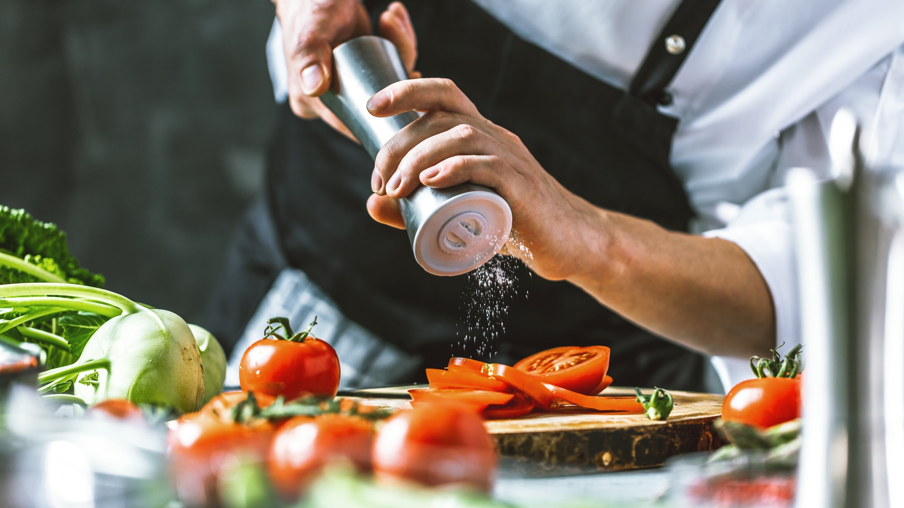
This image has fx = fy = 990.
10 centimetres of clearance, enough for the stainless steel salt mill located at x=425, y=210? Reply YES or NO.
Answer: YES
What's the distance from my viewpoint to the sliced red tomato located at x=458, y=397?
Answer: About 61.9 centimetres from the camera.
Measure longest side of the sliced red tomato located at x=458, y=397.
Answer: close to 6.5 centimetres
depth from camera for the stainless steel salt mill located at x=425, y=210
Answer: I'd estimate 59.1 centimetres.
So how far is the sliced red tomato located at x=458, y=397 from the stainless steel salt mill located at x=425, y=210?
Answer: I'd say 12.1 centimetres.
